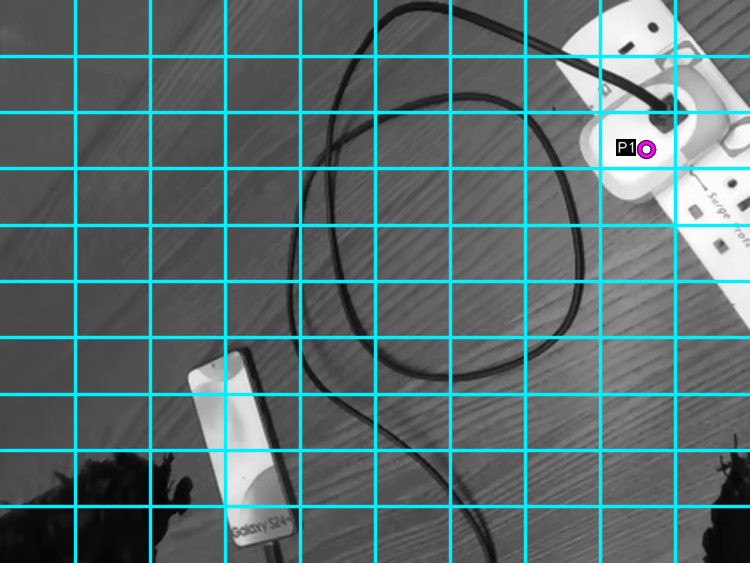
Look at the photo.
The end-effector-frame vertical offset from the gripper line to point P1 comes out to 0.010 m up.
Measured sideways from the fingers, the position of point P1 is 0.099 m right.
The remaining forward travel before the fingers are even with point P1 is 0.217 m.
